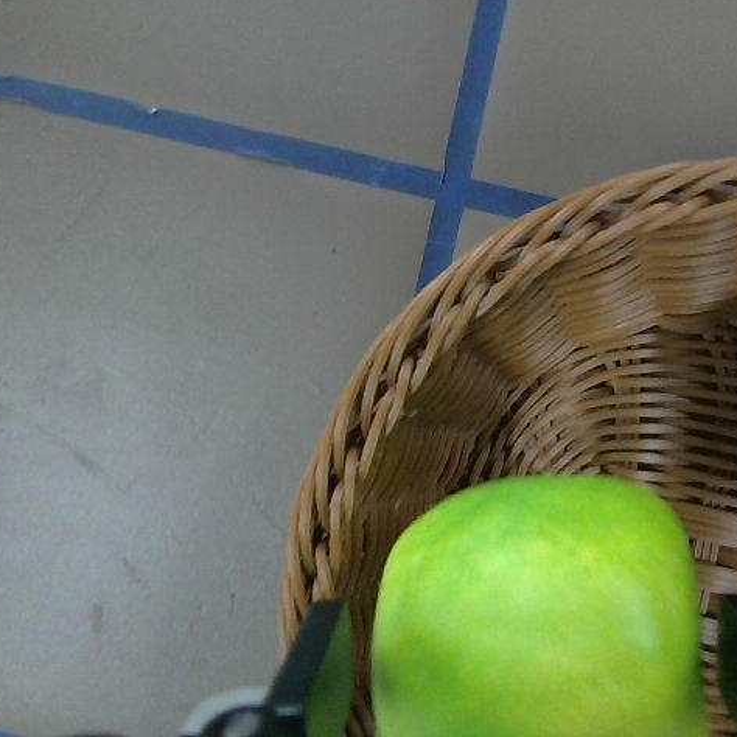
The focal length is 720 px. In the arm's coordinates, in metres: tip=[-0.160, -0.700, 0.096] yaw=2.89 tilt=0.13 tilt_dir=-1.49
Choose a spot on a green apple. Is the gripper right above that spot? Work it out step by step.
Green apple: pixel (538, 600)
Going straight down, the gripper lands at: (529, 614)
Gap right in the picture ≈ 0.002 m
Gap up in the picture ≈ 0.004 m
Picture right, in the arm's axes = (cos(yaw), sin(yaw)) = (cos(2.89), sin(2.89)) = (-0.969, 0.249)
Picture up, in the arm's axes = (-sin(yaw), cos(yaw)) = (-0.249, -0.969)
Move = gap right × picture right + gap up × picture up = 0.002 × (-0.969, 0.249) + 0.004 × (-0.249, -0.969) = (-0.003, -0.003) m
Target = tip + move = (-0.160, -0.700) + (-0.003, -0.003) = (-0.163, -0.703) m
Length of the move = √((-0.003)² + (-0.003)²) = 0.004 m
Lined up (within 0.02 m)? 0.004 < 0.02, so yes
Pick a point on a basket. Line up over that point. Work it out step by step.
Basket: pixel (635, 333)
Going straight down, the gripper lands at: (529, 614)
Gap right in the picture ≈ 0.037 m
Gap up in the picture ≈ 0.067 m
Picture right, in the arm's axes = (cos(yaw), sin(yaw)) = (cos(2.89), sin(2.89)) = (-0.969, 0.249)
Picture up, in the arm's axes = (-sin(yaw), cos(yaw)) = (-0.249, -0.969)
Move = gap right × picture right + gap up × picture up = 0.037 × (-0.969, 0.249) + 0.067 × (-0.249, -0.969) = (-0.053, -0.056) m
Target = tip + move = (-0.160, -0.700) + (-0.053, -0.056) = (-0.213, -0.756) m
Length of the move = √((-0.053)² + (-0.056)²) = 0.077 m
Lined up already (within 0.02 m)? 0.077 ≥ 0.02, so no
